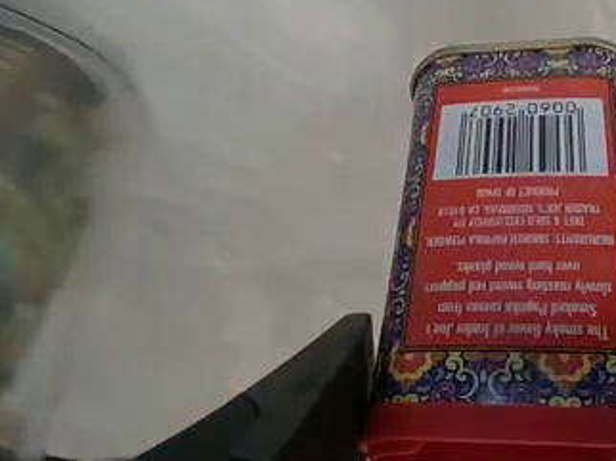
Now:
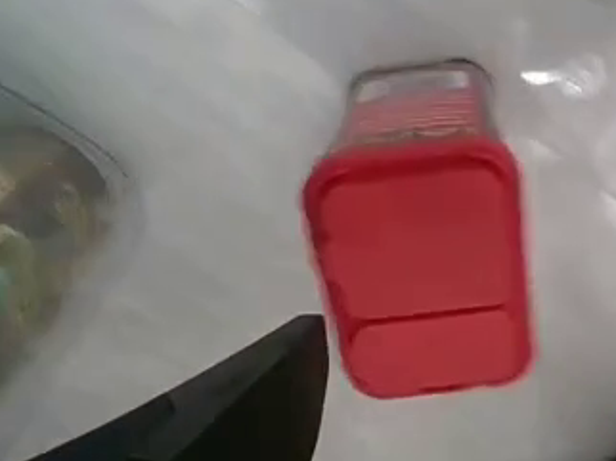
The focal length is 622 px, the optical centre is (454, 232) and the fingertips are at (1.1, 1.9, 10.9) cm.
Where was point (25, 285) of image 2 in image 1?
[30, 227]
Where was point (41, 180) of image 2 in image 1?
[14, 101]
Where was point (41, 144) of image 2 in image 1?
[4, 51]
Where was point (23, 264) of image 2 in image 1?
[19, 210]
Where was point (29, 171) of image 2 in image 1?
out of view
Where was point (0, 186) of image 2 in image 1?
out of view
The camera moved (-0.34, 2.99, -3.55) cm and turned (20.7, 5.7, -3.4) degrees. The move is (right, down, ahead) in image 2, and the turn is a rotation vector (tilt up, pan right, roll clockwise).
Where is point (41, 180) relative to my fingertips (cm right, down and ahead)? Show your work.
Same point in image 1: (14, 101)
Lens distortion: small
With the camera's turn undone = (14, 101) rotated by (-20.7, -5.7, 3.4) degrees = (-74, 298)
Parallax in y = 298 - 180 = 118 px
Pixels from centre = 298 - 232 = 66 px
Depth = (focal length · move down - pixels from centre · move ahead) / parallax = (622 · 2.99 - 66 · (-3.55)) / 118 = (1859.78 - (-234.3)) / 118 = 2094.08 / 118 = 17.7 cm
Right of the camera = (x - centre x) · depth / focal length = (41 - 454) · 17.7 / 622 = -11.8 cm
Down from the camera = (y - centre y) · depth / focal length = (180 - 232) · 17.7 / 622 = -1.5 cm
Offset = (right, down, depth) - fingertips = (-11.8, -1.5, 17.7) - (1.1, 1.9, 10.9) = (-12.9, -3.4, 6.8) cm
Between the fingers? no
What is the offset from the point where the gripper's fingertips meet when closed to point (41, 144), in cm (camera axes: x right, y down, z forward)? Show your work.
Same point in image 1: (4, 51)
Lens distortion: small
With the camera's turn undone = (4, 51) rotated by (-20.7, -5.7, 3.4) degrees = (-68, 247)
Parallax in x = -68 - 41 = -109 px
Pixels from centre = -68 - 454 = -522 px
Depth = (focal length · move right - pixels from centre · move ahead) / parallax = (622 · (-0.34) - (-522) · (-3.55)) / (-109) = (-211.48 - 1853.1) / (-109) = -2064.58 / (-109) = 18.9 cm
Right of the camera ≈ -12.7 cm
Down from the camera ≈ -2.7 cm
Offset = (right, down, depth) - fingertips = (-12.7, -2.7, 18.9) - (1.1, 1.9, 10.9) = (-13.8, -4.6, 8.0) cm
Between the fingers? no
